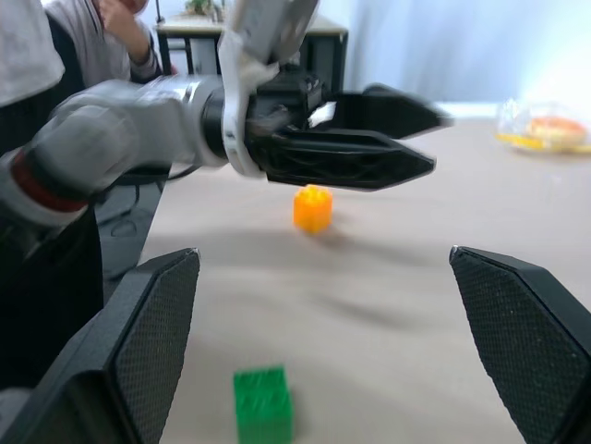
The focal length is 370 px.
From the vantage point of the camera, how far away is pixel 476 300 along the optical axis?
0.291 feet

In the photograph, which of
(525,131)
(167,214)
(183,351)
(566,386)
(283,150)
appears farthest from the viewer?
(525,131)

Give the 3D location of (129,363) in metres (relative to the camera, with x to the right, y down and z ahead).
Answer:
(-0.027, 0.024, 0.061)

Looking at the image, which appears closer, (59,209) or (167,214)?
(59,209)

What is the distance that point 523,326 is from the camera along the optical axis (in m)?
0.072

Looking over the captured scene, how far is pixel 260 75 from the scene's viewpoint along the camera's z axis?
0.214m

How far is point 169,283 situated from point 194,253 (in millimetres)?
19

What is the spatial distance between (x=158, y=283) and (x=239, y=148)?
0.148 metres

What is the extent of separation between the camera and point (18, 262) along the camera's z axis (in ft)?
0.954

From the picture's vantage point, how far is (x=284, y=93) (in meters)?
0.208

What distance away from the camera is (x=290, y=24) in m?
0.200

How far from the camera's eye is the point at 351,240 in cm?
37.9

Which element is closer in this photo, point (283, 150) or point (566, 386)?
point (566, 386)

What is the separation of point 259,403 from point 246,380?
15 millimetres

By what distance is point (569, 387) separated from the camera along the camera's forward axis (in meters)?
0.060

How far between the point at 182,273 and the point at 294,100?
14.7 centimetres

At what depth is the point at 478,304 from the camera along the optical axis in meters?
0.088

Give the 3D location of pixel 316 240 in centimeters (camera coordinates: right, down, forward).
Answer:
(2.7, 2.0, 37.8)

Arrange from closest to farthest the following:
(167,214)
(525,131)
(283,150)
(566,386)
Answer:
1. (566,386)
2. (283,150)
3. (167,214)
4. (525,131)

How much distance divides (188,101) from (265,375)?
174mm

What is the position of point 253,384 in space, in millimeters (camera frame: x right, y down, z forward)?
(-20, 90, 200)

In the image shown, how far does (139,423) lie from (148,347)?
1.3cm

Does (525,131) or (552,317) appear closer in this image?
(552,317)
